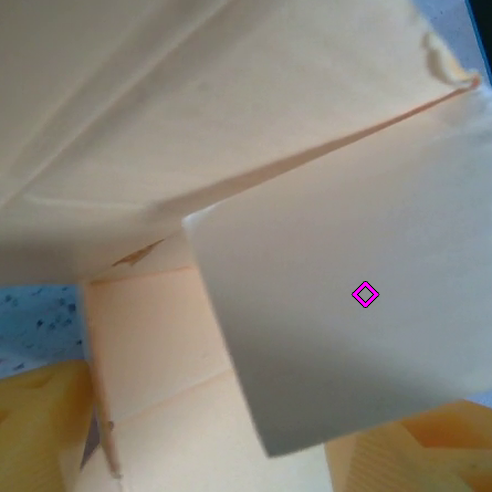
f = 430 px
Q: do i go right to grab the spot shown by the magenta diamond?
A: yep
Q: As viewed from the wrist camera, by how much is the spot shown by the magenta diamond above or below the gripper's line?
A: A correction of 35 millimetres up.
